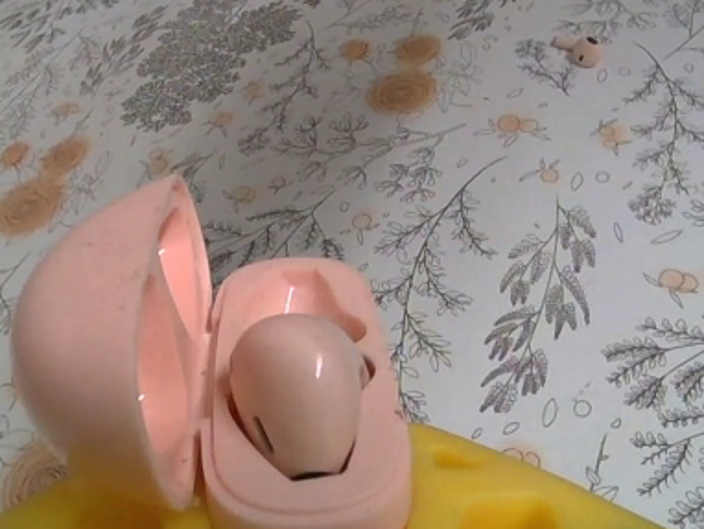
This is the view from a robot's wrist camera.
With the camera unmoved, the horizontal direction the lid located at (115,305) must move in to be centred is right.
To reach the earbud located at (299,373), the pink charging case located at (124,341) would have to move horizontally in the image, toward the right.
